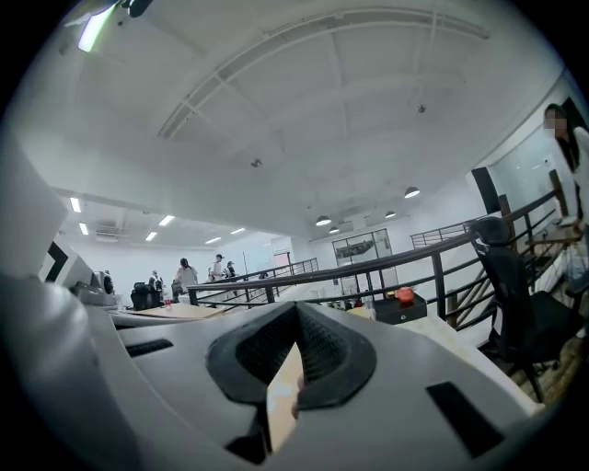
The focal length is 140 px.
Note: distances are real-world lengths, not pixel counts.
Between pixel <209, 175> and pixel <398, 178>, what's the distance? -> about 5.84 m
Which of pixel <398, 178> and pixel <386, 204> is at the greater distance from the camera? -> pixel <386, 204>
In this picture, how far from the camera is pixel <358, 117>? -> about 2.22 m
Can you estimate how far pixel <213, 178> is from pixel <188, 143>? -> about 0.83 m
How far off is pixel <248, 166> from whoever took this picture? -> about 3.06 m
